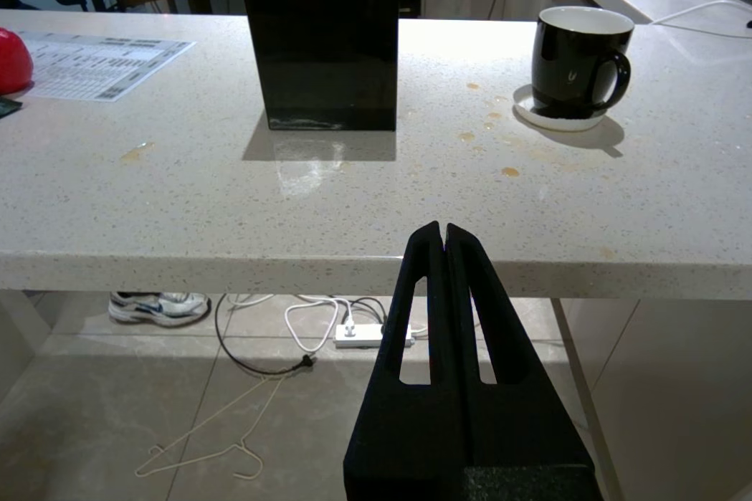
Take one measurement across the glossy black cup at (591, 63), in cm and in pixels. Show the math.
Real span: about 9.4 cm
Edge pixels: (533, 60), (630, 66)
Apparent span = sqrt((630 - 533)^2 + (66 - 60)^2) = 97 px
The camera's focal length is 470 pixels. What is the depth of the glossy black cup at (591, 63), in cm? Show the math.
Distance = focal length * real span / apparent span = 470 * 9.4 / 97 = 45.5 cm
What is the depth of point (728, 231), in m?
0.376
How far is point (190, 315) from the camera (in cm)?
138.1
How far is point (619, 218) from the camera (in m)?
0.383
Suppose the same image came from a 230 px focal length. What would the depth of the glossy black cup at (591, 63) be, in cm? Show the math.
Distance = focal length * real span / apparent span = 230 * 9.4 / 97 = 22.3 cm
